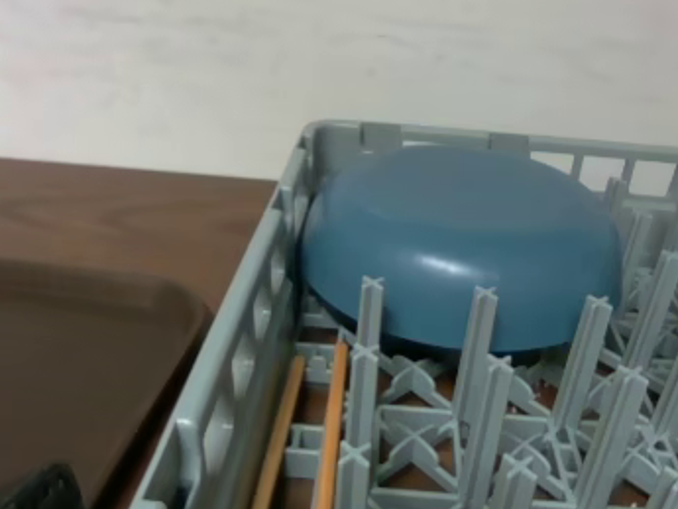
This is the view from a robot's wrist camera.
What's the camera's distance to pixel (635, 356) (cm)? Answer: 35.5
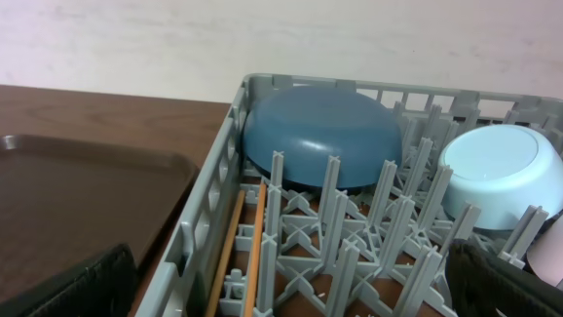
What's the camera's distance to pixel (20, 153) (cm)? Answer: 42.2
